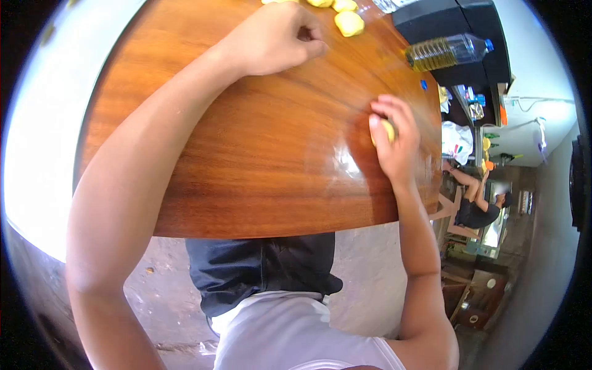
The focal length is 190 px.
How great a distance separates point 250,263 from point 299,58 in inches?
14.46

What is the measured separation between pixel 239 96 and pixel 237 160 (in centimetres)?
6.7

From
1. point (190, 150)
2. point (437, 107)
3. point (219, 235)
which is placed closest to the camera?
point (190, 150)

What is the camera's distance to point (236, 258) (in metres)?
0.36

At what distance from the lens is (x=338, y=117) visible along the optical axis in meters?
0.25

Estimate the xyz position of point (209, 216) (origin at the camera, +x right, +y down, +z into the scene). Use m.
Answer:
(-0.086, 0.033, 0.173)

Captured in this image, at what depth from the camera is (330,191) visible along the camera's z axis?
0.25 meters

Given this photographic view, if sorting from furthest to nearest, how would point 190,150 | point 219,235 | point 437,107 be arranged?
1. point 437,107
2. point 219,235
3. point 190,150

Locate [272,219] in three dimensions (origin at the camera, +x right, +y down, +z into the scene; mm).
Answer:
(-26, 40, 209)

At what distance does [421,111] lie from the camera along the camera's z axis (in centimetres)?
37.7

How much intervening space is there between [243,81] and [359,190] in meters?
0.22

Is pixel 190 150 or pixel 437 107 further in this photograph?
pixel 437 107

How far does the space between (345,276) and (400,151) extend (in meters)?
1.35

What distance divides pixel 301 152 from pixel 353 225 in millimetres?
141

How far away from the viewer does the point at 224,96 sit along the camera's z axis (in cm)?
16.9

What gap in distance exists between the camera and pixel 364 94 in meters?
0.27

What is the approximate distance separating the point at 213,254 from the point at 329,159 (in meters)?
0.28

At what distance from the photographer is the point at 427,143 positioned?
403 mm

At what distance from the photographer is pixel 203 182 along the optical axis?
169 millimetres

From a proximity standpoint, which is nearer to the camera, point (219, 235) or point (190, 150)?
point (190, 150)

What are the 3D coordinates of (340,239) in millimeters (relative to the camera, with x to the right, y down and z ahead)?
(307, 379, 1237)

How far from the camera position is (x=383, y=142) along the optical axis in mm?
249
